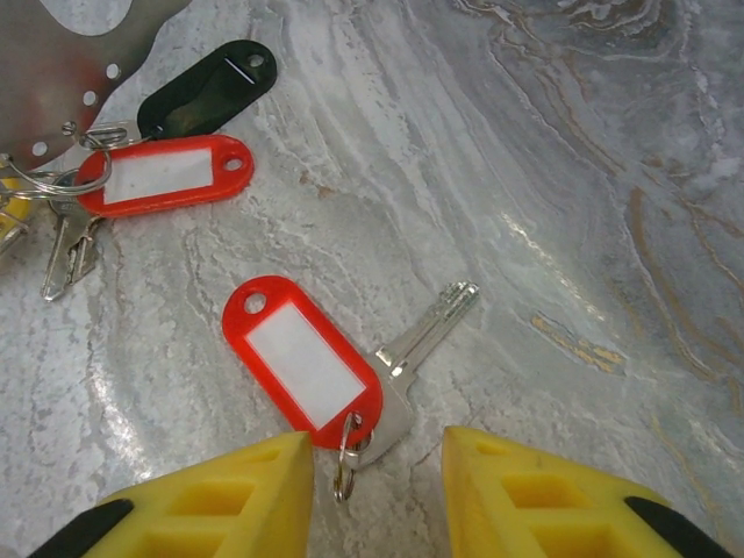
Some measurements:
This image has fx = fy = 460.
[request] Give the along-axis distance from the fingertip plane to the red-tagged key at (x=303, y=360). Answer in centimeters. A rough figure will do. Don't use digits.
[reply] Two centimetres.
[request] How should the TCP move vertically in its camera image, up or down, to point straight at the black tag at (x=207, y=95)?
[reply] Up.
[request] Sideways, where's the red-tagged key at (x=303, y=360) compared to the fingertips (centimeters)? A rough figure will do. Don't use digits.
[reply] Two centimetres to the left.
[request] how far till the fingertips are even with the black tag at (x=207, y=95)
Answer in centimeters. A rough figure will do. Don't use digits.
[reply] Eight centimetres.
